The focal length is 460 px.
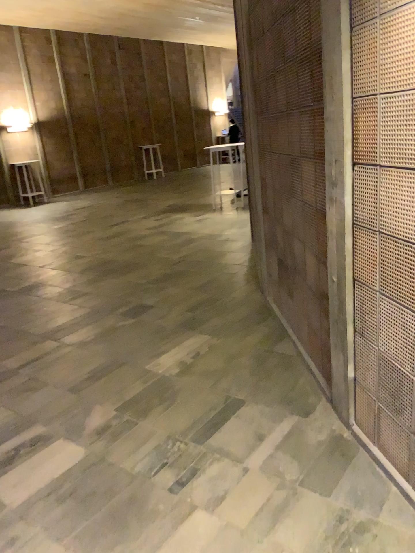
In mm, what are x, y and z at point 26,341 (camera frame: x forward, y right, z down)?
(3848, -1513, 594)

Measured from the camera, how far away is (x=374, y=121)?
66.1 inches

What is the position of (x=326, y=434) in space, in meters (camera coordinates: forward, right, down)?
(2.30, 0.60, 0.82)

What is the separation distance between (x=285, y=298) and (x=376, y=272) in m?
1.58

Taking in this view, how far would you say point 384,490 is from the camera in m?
1.91

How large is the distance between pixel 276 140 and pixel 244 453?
1901 millimetres

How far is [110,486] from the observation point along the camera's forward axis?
2.12 metres

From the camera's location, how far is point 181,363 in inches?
125

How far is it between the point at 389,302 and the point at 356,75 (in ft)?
2.87

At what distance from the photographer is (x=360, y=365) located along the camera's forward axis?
2.05 metres

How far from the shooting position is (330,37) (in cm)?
185

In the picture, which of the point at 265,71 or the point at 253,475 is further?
the point at 265,71

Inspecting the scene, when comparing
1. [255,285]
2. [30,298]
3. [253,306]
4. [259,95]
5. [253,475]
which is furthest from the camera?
[30,298]

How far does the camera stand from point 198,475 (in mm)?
2131

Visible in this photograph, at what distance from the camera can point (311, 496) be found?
1928 millimetres

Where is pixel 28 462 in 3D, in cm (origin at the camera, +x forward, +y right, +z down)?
(235, -91, 98)

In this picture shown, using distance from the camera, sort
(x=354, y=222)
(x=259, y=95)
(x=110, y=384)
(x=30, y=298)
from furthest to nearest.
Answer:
1. (x=30, y=298)
2. (x=259, y=95)
3. (x=110, y=384)
4. (x=354, y=222)

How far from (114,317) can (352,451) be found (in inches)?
98.9

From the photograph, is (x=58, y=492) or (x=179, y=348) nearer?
(x=58, y=492)

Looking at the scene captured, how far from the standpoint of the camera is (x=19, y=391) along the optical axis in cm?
306

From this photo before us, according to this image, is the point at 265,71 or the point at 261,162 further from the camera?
the point at 261,162

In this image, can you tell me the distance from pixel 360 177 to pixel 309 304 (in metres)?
1.10

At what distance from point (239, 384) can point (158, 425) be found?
1.91 ft
